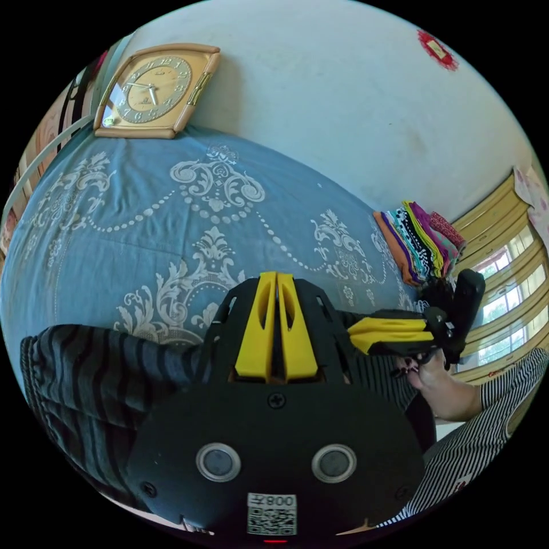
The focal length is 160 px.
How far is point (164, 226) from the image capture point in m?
0.264

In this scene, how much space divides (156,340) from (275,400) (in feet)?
0.772

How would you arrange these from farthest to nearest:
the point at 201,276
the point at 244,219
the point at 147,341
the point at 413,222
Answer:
the point at 413,222, the point at 244,219, the point at 201,276, the point at 147,341

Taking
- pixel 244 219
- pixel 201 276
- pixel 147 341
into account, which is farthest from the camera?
pixel 244 219

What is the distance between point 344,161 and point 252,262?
80.6 cm

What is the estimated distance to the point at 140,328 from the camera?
18.7 centimetres

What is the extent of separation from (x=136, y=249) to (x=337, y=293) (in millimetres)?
474

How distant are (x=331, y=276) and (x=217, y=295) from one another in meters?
0.313

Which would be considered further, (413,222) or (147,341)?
(413,222)

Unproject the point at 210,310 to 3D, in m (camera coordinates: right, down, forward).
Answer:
(-0.109, 0.052, 0.255)

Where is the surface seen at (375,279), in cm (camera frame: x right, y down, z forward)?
(40.1, 0.1, 57.7)

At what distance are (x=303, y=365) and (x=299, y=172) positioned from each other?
29.78 inches

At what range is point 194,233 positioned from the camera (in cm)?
29.3

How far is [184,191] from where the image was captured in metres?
0.314

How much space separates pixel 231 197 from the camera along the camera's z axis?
1.237 ft

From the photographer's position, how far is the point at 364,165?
69.3 cm

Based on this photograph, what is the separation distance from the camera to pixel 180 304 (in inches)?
9.20

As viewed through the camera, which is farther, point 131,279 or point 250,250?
point 250,250

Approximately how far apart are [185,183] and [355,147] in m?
0.816

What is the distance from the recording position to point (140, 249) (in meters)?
0.227

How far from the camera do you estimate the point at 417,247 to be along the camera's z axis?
0.687 m

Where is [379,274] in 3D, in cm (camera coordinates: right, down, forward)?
(44.8, -1.8, 61.3)
